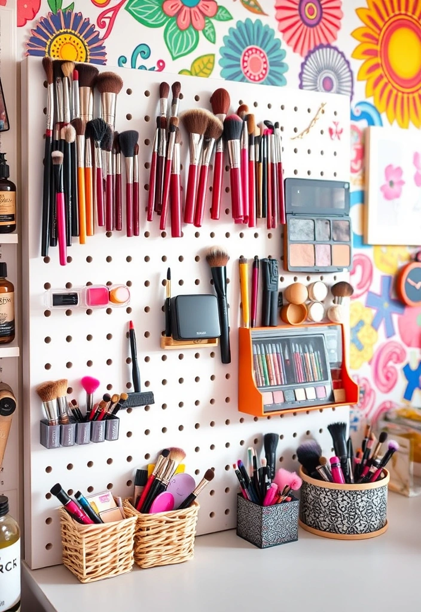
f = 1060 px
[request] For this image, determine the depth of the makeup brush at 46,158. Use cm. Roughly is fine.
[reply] ~126 centimetres
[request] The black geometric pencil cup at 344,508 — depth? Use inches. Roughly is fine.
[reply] ~54 inches
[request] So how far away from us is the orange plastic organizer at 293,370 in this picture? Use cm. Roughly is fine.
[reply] ~143 centimetres
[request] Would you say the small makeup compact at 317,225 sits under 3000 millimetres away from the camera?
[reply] yes
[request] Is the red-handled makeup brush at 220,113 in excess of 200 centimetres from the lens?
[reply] no
